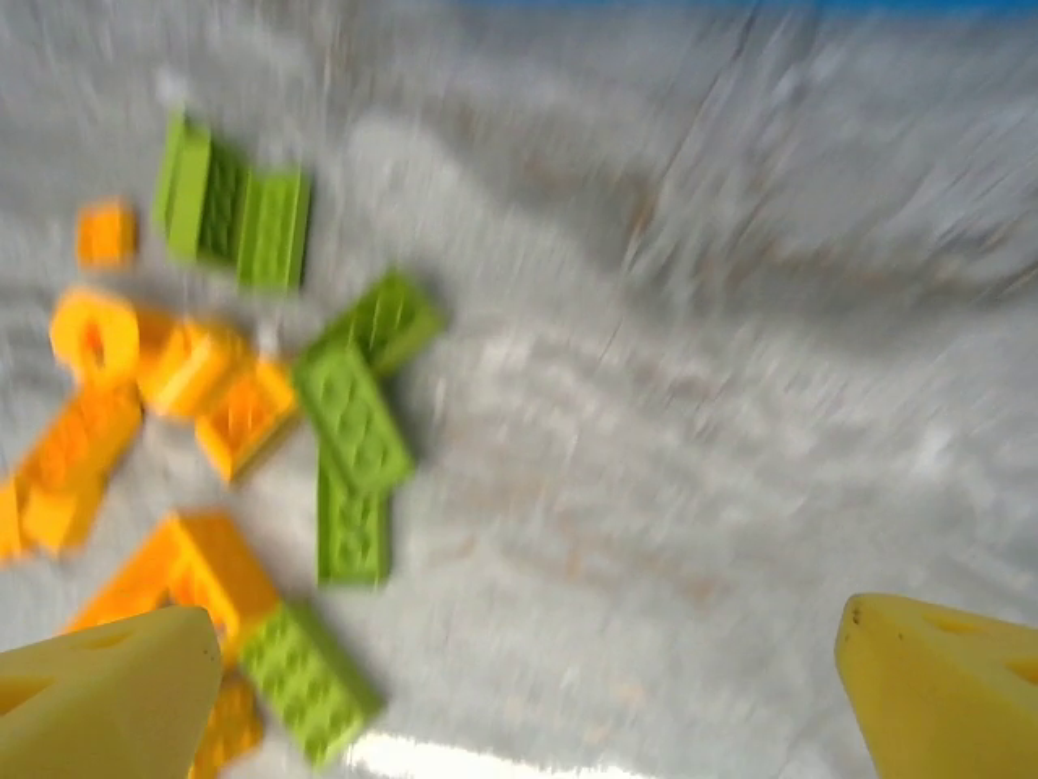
Q1. With 12 o'clock as straight ahead, which is closer to the direction of the green brick near (315, 688) for a viewer in front of the camera looking back at it: 9 o'clock or 3 o'clock?
A1. 3 o'clock

Q2. Which side of centre would the orange lego brick near (253, 409) appear on in a copy of this photo wrongly mirrored left-to-right twice, right or left?
A2. left

